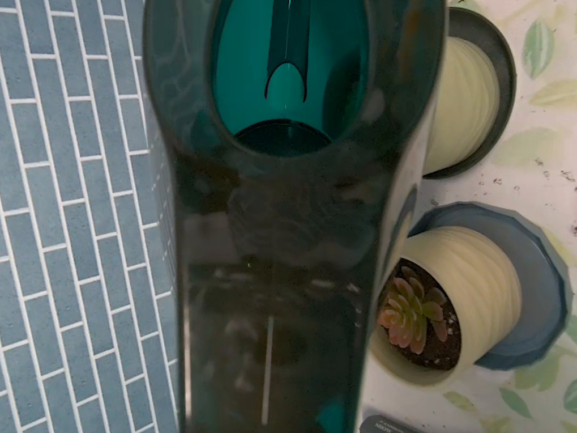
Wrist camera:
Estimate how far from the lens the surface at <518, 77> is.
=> 300 millimeters.
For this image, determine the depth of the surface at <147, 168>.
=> 655 millimeters.
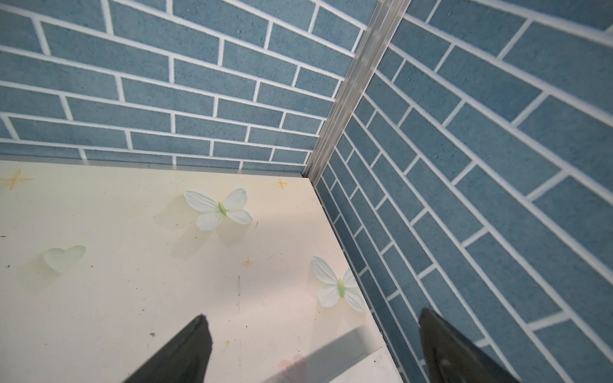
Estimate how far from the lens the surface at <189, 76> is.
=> 324 millimeters.
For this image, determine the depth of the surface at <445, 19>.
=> 288 millimeters.
